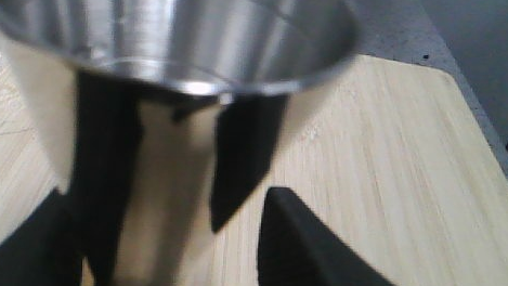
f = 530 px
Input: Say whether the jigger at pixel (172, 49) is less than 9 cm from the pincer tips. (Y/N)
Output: Y.
